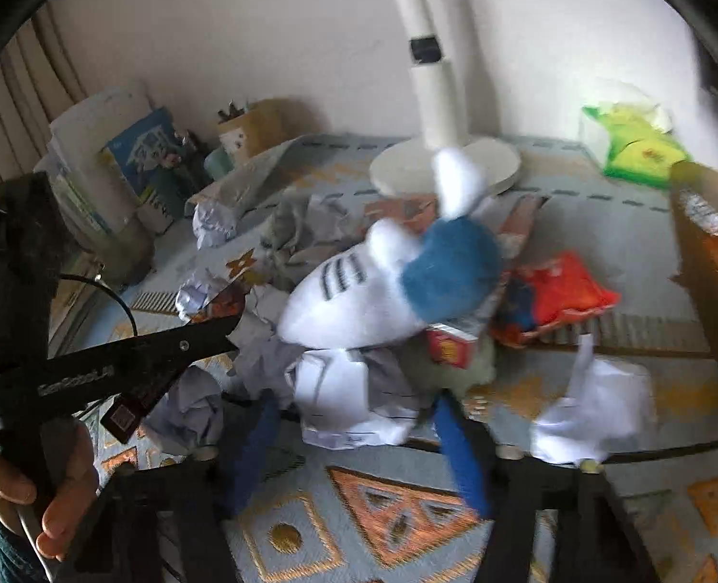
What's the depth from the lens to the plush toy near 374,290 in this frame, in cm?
8.7 cm
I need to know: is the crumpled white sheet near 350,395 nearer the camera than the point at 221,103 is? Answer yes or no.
yes
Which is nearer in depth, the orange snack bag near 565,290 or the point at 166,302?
the orange snack bag near 565,290
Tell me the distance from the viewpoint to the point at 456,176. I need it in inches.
2.9 in
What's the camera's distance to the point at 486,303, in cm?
10.3 cm
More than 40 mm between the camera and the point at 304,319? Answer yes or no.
yes
